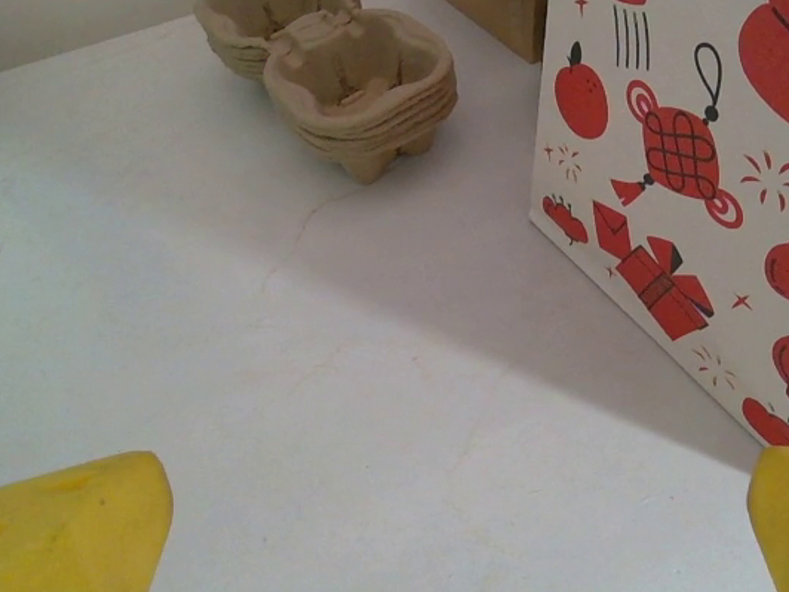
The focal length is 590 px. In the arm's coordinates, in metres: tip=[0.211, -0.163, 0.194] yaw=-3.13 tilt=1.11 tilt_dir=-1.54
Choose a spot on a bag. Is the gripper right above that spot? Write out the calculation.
Bag: pixel (728, 144)
Going straight down, the gripper lands: below the image
Error right in the image ≈ 0.090 m
Error up in the image ≈ 0.122 m
Image right, in the arm's axes = (cos(yaw), sin(yaw)) = (cos(-3.13), sin(-3.13)) = (-1.000, -0.012)
Image up, in the arm's axes = (-sin(yaw), cos(yaw)) = (0.012, -1.000)
Move = error right · image right + error up · image up = 0.090 · (-1.000, -0.012) + 0.122 · (0.012, -1.000) = (-0.089, -0.123) m
Target = tip + move = (0.211, -0.163) + (-0.089, -0.123) = (0.122, -0.286) m
Length of the move = √((-0.089)² + (-0.123)²) = 0.152 m
Lined up (within 0.02 m)? 0.152 ≥ 0.02, so no
